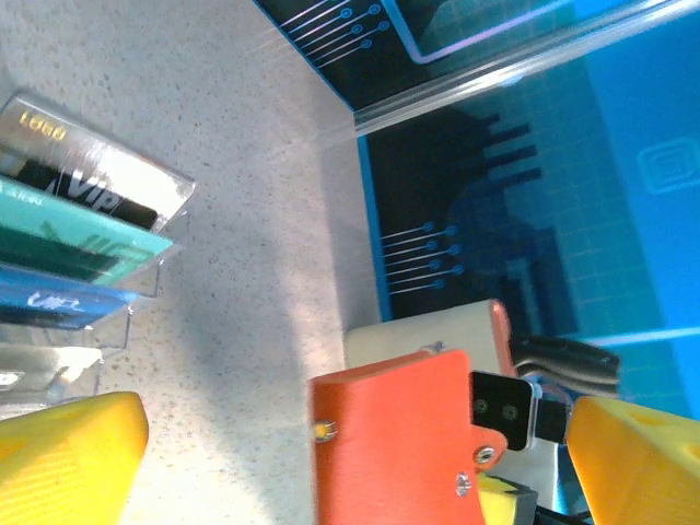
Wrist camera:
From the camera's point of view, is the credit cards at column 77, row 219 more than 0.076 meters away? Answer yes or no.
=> yes
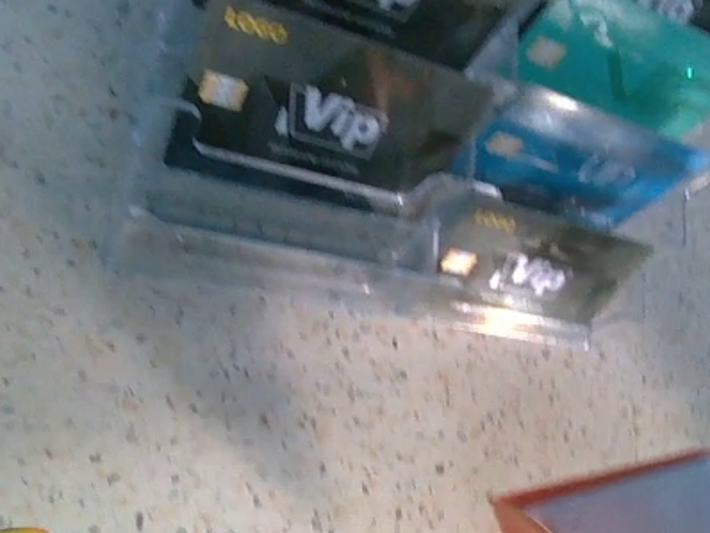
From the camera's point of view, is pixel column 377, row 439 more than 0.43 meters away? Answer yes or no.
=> no
